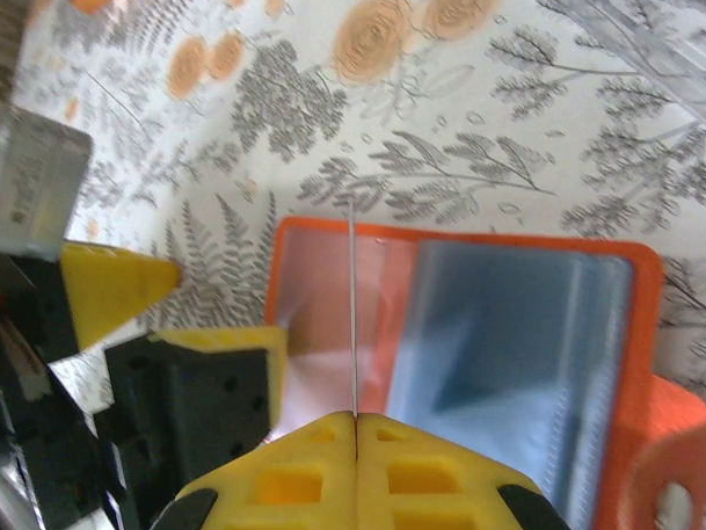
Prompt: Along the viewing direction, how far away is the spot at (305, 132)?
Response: roughly 214 millimetres

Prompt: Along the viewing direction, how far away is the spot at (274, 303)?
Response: roughly 201 millimetres

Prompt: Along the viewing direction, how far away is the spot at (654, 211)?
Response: roughly 127 millimetres

